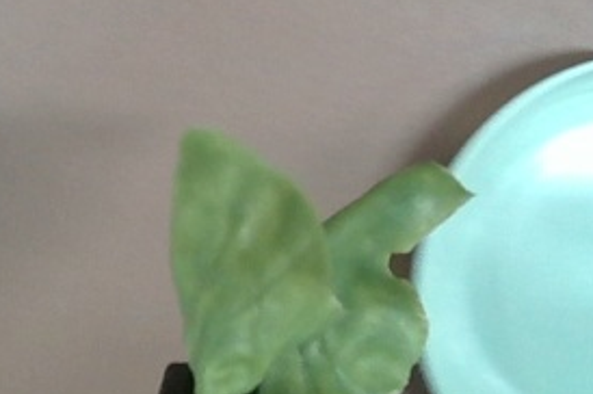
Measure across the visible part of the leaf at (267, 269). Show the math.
Real span ≈ 2.9 cm
Opposite edges: (175, 285), (329, 260)
Span in the image = √((329 − 175)² + (285 − 260)²) = 156 px
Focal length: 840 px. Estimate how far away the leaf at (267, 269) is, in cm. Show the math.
Depth = focal length × real span ÷ span in the image = 840 × 2.9 ÷ 156 = 15.6 cm
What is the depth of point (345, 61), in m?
0.361
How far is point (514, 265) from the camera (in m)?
0.368
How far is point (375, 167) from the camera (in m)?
0.366
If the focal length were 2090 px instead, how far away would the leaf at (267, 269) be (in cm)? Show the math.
Depth = focal length × real span ÷ span in the image = 2090 × 2.9 ÷ 156 = 38.9 cm
